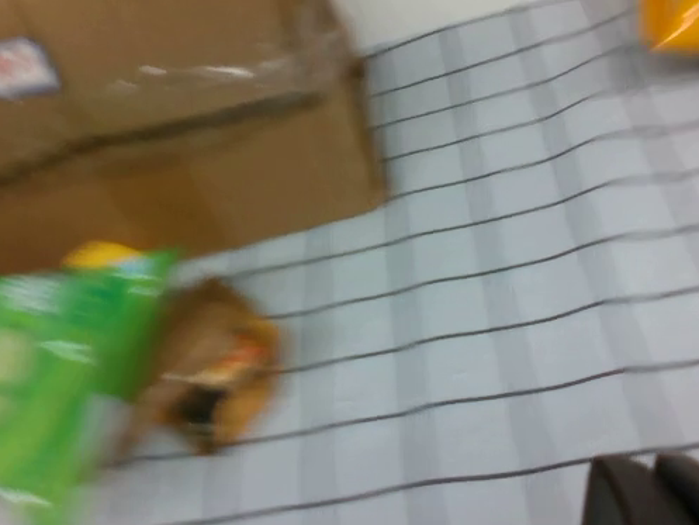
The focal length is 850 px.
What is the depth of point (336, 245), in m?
0.493
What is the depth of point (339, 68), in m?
0.434
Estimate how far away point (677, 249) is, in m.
0.408
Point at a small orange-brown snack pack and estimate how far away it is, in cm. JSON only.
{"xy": [214, 379], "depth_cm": 40.1}
